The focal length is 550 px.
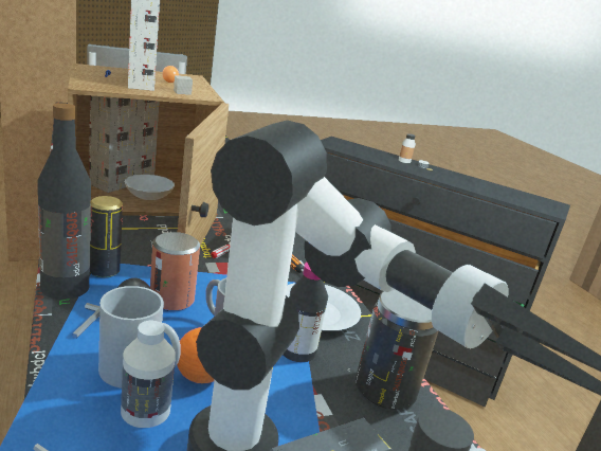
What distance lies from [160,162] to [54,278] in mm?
642

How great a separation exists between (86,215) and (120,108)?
1.448 feet

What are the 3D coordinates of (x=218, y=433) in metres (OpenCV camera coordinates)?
(-0.090, 0.226, 0.599)

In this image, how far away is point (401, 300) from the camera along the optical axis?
0.747 metres

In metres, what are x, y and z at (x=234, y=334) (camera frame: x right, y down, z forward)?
(-0.064, 0.104, 0.529)

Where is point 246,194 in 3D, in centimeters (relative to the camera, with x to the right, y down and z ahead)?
(-4.7, -2.7, 47.5)

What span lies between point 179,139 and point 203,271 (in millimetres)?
529

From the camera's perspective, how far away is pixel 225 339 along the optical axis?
1.756 ft

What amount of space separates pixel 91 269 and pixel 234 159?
1.858 feet

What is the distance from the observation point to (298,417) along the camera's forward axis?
2.354 feet

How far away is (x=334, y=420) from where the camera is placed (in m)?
0.725

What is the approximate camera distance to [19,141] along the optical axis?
2.042m

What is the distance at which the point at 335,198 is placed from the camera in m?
0.553

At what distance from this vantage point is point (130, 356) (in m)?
0.626

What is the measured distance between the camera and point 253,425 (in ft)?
1.954

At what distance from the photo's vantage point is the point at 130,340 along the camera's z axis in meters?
0.678

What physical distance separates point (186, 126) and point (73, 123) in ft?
2.116

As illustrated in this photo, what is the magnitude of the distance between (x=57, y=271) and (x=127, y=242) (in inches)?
9.24
